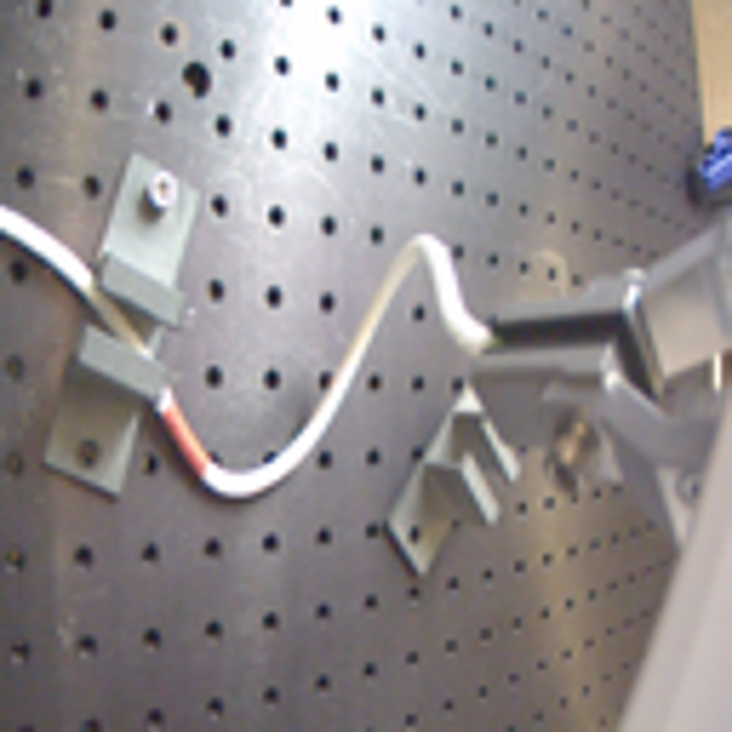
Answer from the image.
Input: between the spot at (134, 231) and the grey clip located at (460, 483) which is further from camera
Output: the grey clip located at (460, 483)
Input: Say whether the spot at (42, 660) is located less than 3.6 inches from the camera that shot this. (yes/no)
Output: no
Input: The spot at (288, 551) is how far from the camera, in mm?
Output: about 243 millimeters
